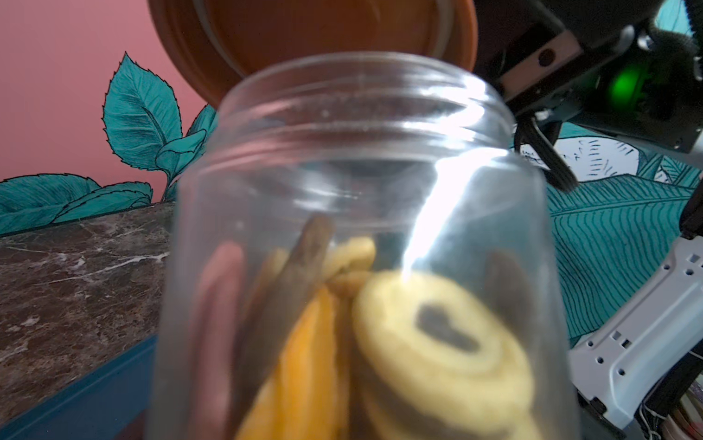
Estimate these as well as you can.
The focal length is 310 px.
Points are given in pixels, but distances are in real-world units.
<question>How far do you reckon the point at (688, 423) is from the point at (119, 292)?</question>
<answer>954 millimeters</answer>
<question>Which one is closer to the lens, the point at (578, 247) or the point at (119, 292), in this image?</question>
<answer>The point at (119, 292)</answer>
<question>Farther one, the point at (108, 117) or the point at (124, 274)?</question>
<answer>The point at (108, 117)</answer>
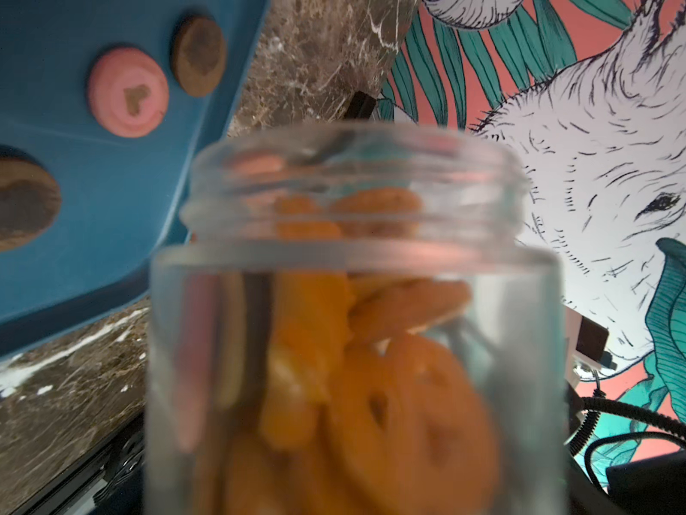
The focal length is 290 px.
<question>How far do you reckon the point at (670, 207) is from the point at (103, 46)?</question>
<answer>685 millimeters</answer>
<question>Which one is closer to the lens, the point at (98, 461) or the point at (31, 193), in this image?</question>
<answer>The point at (31, 193)</answer>
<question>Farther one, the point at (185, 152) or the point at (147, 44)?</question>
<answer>The point at (185, 152)</answer>
